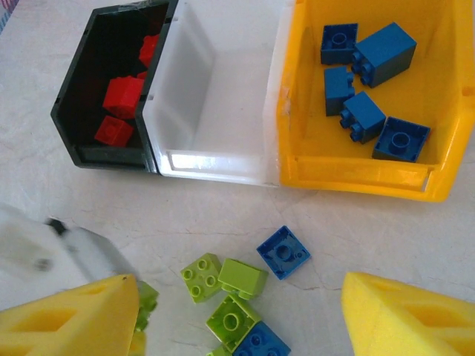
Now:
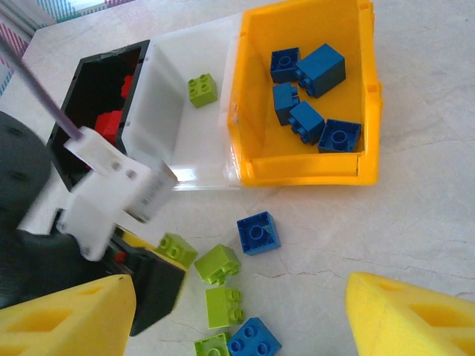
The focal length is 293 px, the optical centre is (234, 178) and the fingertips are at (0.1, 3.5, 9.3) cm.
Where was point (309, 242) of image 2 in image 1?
[349, 255]
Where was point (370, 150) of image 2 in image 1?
[449, 165]
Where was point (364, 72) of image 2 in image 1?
[458, 70]
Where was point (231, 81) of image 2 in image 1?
[283, 60]
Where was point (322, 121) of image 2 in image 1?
[383, 119]
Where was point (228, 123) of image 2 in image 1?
[278, 112]
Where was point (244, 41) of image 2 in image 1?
[301, 10]
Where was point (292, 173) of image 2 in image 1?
[342, 178]
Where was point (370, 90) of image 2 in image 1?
[465, 93]
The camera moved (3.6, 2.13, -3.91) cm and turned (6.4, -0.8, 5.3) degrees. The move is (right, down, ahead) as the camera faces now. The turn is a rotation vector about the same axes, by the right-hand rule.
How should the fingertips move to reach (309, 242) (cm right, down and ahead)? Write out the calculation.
Same point in image 1: (349, 255)
Lens distortion: small
With the camera's turn undone = (349, 255) rotated by (-6.4, 0.8, -5.3) degrees = (366, 280)
Parallax in x = 366 - 309 = 57 px
Pixels from centre = 366 - 234 = 132 px
Depth = (focal length · move right - pixels from centre · move ahead) / parallax = (293 · 3.6 - 132 · (-3.91)) / 57 = (1054.8 - (-516.12)) / 57 = 1570.92 / 57 = 27.6 cm
Right of the camera = (x - centre x) · depth / focal length = (309 - 234) · 27.6 / 293 = 7.1 cm
Down from the camera = (y - centre y) · depth / focal length = (242 - 178) · 27.6 / 293 = 6.0 cm
Offset = (right, down, depth) - fingertips = (7.1, 6.0, 27.6) - (0.1, 3.5, 9.3) = (7.0, 2.5, 18.3) cm
If I closed now, would that point be between the fingertips? no
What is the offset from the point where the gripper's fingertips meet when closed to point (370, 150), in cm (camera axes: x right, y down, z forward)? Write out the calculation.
Same point in image 1: (449, 165)
Lens distortion: small
With the camera's turn undone = (449, 165) rotated by (-6.4, 0.8, -5.3) degrees = (454, 178)
Parallax in x = 454 - 370 = 84 px
Pixels from centre = 454 - 234 = 220 px
Depth = (focal length · move right - pixels from centre · move ahead) / parallax = (293 · 3.6 - 220 · (-3.91)) / 84 = (1054.8 - (-860.2)) / 84 = 1915 / 84 = 22.8 cm
Right of the camera ≈ 10.7 cm
Down from the camera ≈ -2.3 cm
Offset = (right, down, depth) - fingertips = (10.7, -2.3, 22.8) - (0.1, 3.5, 9.3) = (10.6, -5.8, 13.5) cm
If I closed now, would that point be between the fingertips? no
